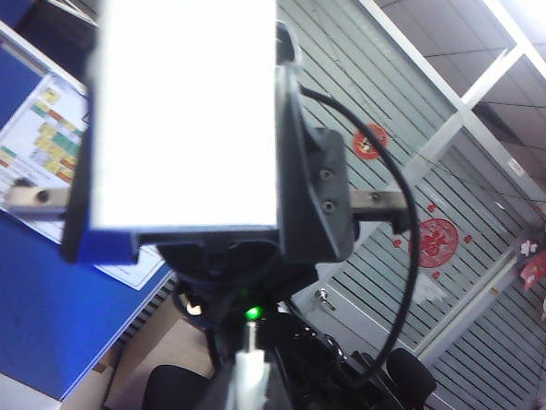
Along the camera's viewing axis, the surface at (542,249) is 219.9 centimetres out.
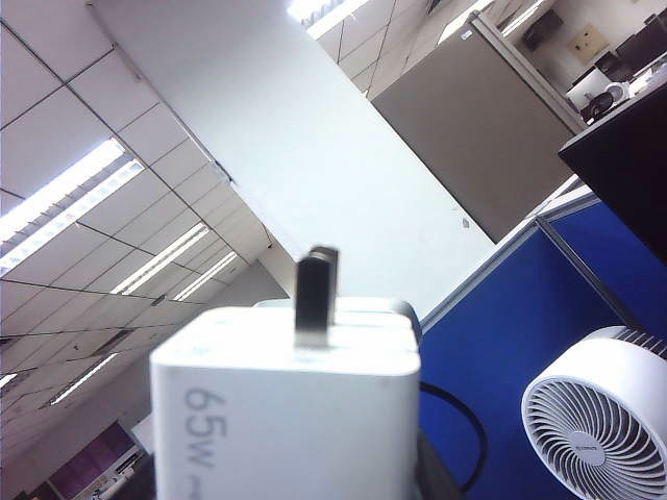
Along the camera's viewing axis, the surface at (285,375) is 7.7 centimetres out.
